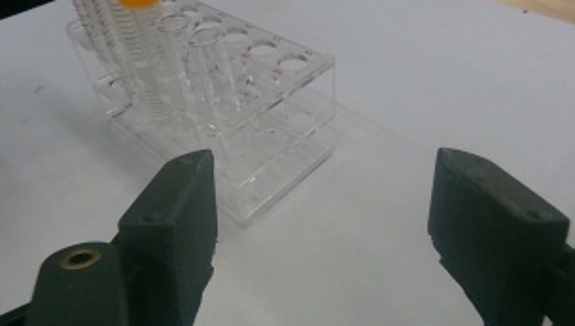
### which one closer to camera, point (275, 217) or point (91, 258)?
A: point (91, 258) B: point (275, 217)
A

### Estimate how far point (384, 300) lies from point (275, 217) in the physical scene.
A: 77 millimetres B: 38 millimetres
A

### does point (188, 283) sit further than 59 millimetres away from the lens
A: No B: Yes
B

